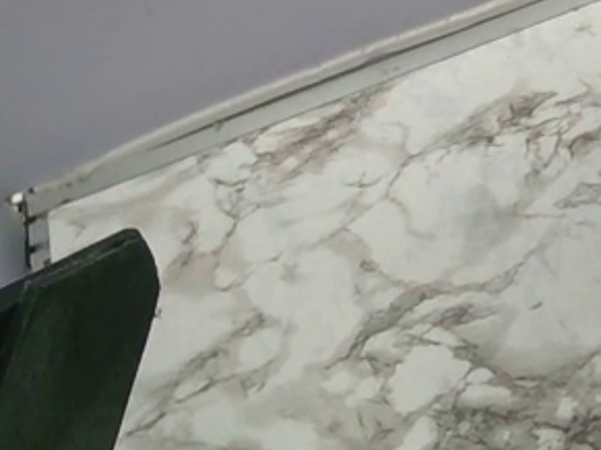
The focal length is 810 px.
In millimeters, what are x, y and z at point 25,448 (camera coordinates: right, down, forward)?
(-34, 28, 111)

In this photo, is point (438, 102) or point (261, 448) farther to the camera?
point (438, 102)

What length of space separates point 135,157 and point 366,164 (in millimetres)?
211

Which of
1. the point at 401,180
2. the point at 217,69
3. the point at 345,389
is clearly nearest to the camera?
the point at 345,389

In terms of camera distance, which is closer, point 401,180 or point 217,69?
point 401,180

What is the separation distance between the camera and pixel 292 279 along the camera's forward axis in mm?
631

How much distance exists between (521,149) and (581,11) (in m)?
0.143

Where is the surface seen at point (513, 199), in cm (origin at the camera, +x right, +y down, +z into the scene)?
(16.0, -1.9, 59.8)

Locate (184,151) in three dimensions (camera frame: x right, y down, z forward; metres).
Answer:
(-0.098, -0.064, 0.718)

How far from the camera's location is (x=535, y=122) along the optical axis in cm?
61.8

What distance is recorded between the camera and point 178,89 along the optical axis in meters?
0.705

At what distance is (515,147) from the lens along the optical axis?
615 millimetres

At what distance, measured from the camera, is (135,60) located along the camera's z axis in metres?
0.663

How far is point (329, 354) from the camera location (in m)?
0.596

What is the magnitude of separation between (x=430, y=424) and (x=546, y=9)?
1.174ft

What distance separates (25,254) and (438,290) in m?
0.370

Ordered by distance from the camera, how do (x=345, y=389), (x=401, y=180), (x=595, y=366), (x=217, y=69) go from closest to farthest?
1. (x=595, y=366)
2. (x=345, y=389)
3. (x=401, y=180)
4. (x=217, y=69)

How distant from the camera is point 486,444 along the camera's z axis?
534 mm

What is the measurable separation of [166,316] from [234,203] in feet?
0.337

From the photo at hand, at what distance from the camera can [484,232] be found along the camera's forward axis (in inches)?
23.43

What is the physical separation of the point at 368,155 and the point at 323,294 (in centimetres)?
12.0

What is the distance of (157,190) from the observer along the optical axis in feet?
2.322

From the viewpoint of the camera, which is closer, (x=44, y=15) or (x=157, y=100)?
(x=44, y=15)
